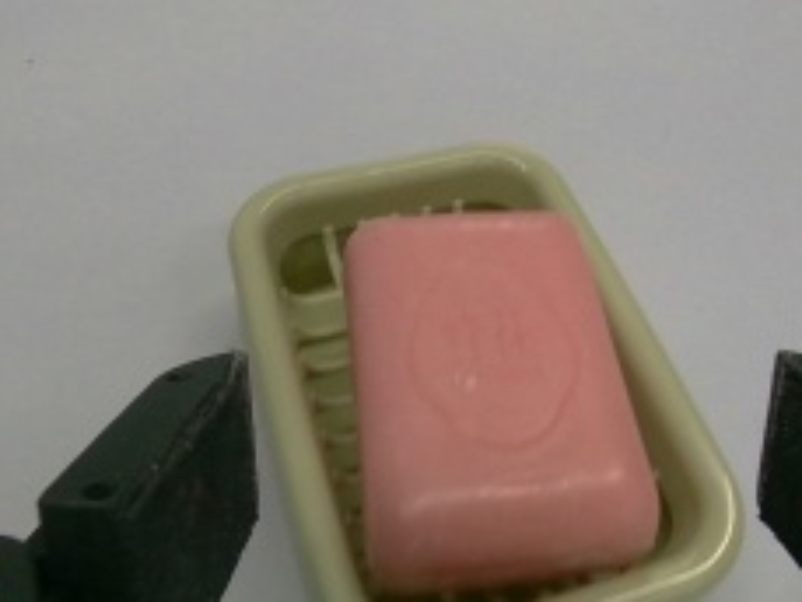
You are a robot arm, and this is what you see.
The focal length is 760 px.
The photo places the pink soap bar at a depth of 0.134 m.
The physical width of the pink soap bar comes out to 0.051 m.
